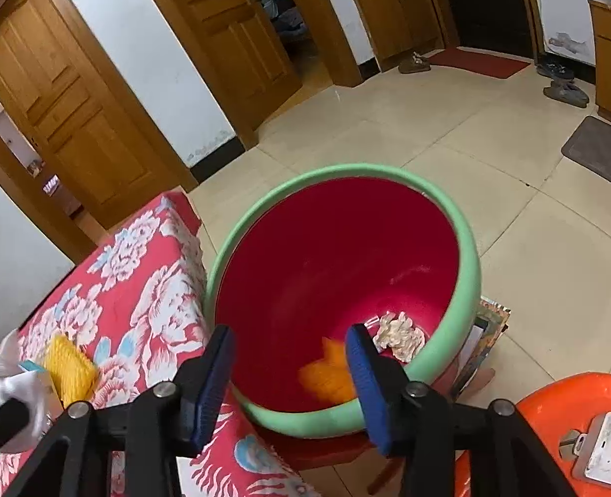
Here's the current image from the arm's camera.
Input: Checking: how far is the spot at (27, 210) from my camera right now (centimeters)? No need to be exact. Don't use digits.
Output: One hundred twenty-four centimetres
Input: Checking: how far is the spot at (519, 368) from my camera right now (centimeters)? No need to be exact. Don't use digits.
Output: Fifty-two centimetres
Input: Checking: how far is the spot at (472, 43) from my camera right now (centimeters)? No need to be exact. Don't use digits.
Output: One hundred seventy-nine centimetres
